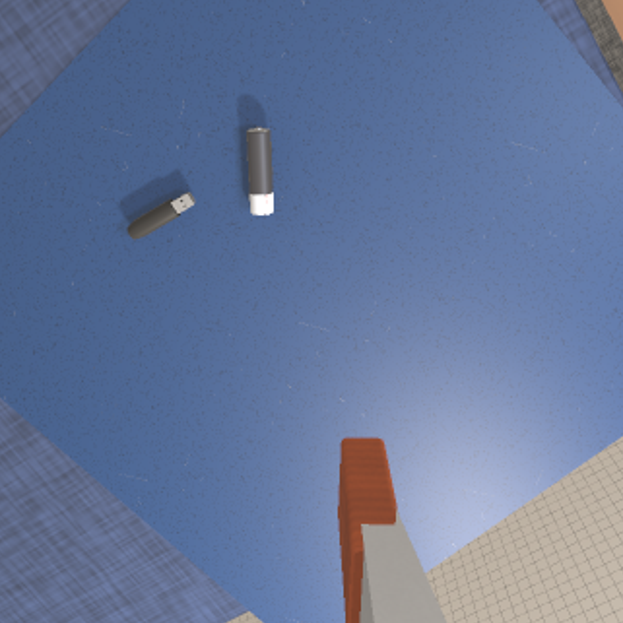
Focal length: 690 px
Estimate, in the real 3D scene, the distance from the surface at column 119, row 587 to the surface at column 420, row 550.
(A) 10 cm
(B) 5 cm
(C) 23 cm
(C) 23 cm
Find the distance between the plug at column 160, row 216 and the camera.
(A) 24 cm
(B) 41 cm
(B) 41 cm
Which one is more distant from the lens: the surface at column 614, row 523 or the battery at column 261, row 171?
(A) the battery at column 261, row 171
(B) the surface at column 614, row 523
(B) the surface at column 614, row 523
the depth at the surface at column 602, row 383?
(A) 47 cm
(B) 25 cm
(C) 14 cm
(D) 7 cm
(A) 47 cm
